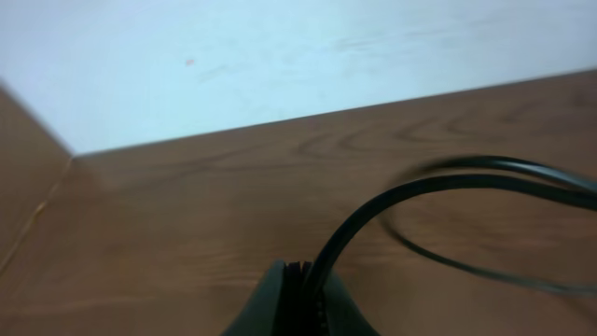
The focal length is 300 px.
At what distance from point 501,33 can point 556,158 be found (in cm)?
24.6

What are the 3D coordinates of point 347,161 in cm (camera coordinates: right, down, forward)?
(8.4, -1.2, 55.1)

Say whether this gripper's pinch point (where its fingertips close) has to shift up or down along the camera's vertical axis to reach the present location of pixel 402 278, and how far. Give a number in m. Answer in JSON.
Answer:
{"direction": "down", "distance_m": 0.112}

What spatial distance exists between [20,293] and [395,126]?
0.69 meters

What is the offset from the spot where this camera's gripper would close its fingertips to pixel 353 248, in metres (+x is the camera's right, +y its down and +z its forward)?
(0.076, 0.082, 0.342)

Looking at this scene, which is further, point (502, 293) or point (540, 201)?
point (540, 201)

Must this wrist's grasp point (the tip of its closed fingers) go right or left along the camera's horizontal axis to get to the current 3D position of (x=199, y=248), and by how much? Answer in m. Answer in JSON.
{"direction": "left", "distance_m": 0.159}

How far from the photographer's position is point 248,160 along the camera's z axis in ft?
1.93

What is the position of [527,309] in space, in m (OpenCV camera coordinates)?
(0.268, 0.167, 0.355)

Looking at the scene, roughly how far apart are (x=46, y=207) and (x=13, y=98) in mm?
214

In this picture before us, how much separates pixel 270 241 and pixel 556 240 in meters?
0.40

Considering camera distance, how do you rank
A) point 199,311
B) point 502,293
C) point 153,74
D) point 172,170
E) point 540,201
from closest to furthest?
1. point 502,293
2. point 199,311
3. point 540,201
4. point 153,74
5. point 172,170

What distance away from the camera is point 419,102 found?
630 mm

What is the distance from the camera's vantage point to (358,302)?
388 millimetres

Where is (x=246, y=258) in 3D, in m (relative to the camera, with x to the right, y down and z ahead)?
(-0.081, 0.134, 0.452)

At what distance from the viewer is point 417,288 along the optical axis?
0.39 metres

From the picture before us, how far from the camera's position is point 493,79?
0.62 m

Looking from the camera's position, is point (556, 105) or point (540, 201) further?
point (556, 105)

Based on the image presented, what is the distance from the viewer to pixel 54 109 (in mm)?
593

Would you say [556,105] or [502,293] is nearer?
[502,293]

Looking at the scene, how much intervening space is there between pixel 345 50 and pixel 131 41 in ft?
1.23

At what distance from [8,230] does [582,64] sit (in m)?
1.14

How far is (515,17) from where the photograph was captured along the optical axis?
53.4 centimetres

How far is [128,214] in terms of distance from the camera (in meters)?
0.54

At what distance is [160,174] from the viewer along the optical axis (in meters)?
0.60

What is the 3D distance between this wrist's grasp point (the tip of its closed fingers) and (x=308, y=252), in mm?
360

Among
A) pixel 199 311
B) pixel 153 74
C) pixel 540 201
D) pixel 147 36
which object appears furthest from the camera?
pixel 153 74
